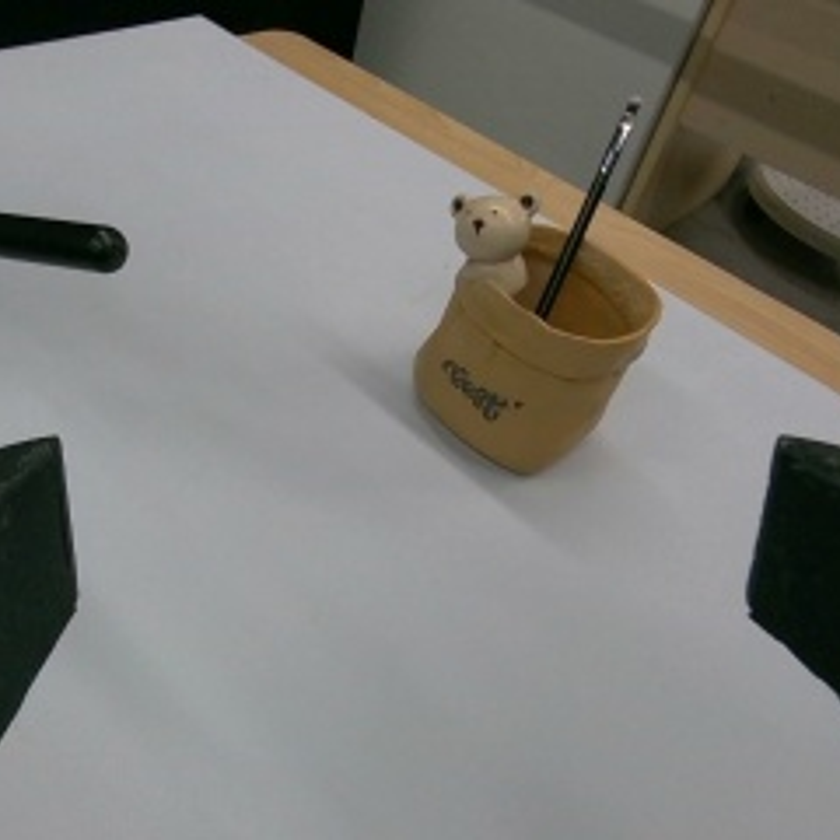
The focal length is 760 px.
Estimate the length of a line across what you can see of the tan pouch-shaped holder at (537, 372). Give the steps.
Real span ≈ 9.5 cm
Edges: (472, 442), (594, 250)
Span in the image = √((594 − 472)² + (442 − 250)²) = 227 px
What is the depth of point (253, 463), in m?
0.306
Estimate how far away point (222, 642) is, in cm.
25.1
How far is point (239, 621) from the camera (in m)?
0.257
